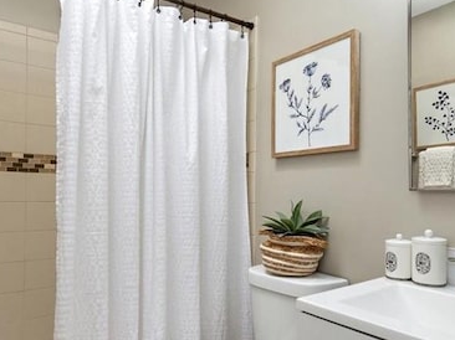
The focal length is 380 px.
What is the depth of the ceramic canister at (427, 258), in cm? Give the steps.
Edges: (429, 229), (430, 286)
True size ≈ 17.0 cm
Apparent size = √((430 − 429)² + (286 − 229)²) = 57 px
Depth = focal length × true size ÷ apparent size = 380 × 17.0 ÷ 57 = 113.3 cm
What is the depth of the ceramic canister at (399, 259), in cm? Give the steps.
Edges: (398, 233), (398, 279)
True size ≈ 14.7 cm
Apparent size = 279 − 233 = 46 px
Depth = focal length × true size ÷ apparent size = 380 × 14.7 ÷ 46 = 121.4 cm
